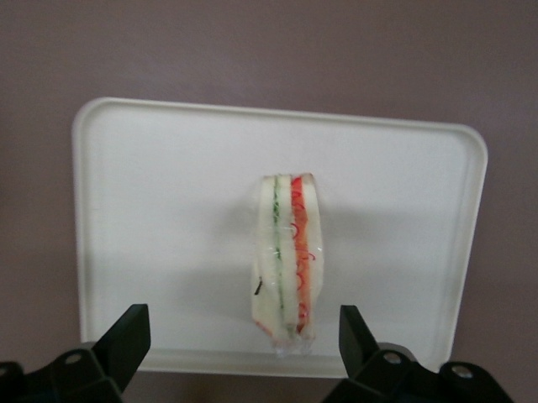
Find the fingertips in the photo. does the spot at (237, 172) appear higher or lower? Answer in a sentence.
The spot at (237, 172) is higher in the photo.
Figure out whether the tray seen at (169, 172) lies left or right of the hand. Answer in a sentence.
Horizontally, the tray seen at (169, 172) is offset from the gripper to the left.
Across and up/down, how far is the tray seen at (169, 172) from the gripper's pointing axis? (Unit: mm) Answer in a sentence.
In the tool frame, pointing the fingers straight at the tray seen at (169, 172) calls for a shift of 82 millimetres to the left and 59 millimetres up.
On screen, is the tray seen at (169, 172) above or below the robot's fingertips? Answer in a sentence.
The tray seen at (169, 172) appears above the robot's fingertips in the photo.
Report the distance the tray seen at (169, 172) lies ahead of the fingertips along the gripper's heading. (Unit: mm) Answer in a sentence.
Along the tool axis, the tray seen at (169, 172) sits beyond the tool tip by 151 millimetres.
